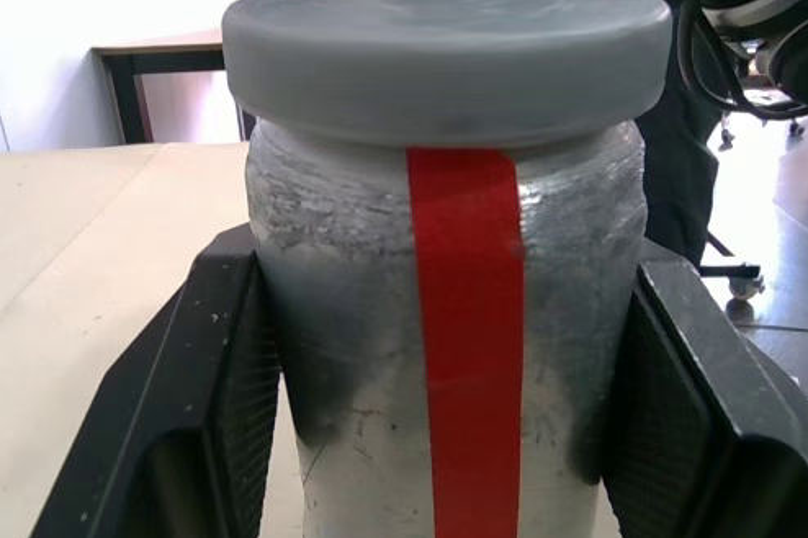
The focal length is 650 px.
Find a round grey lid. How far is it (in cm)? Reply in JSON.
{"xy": [462, 59], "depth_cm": 5.8}
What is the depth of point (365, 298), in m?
0.06
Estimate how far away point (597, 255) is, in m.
0.06
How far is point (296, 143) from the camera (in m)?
0.07
